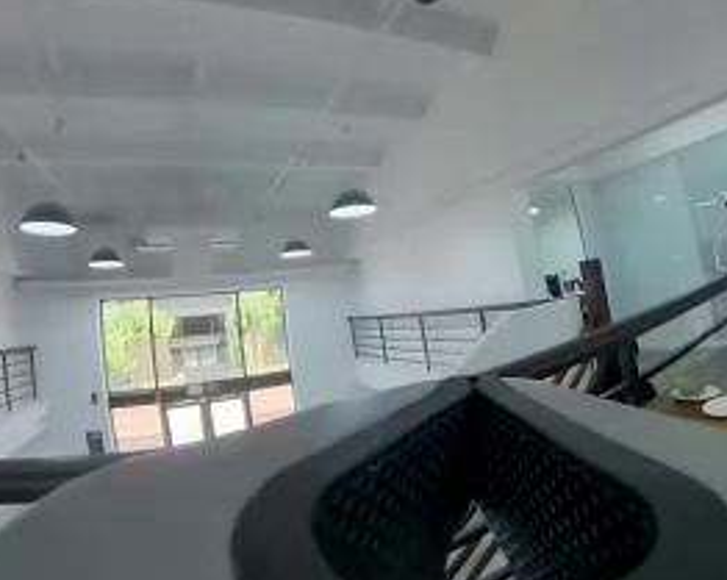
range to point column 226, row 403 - 8.5 m
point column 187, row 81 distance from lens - 4.1 m
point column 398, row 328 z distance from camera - 7.2 m
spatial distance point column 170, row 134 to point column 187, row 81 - 1.0 m
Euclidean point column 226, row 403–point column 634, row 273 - 7.5 m
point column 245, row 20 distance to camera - 3.3 m
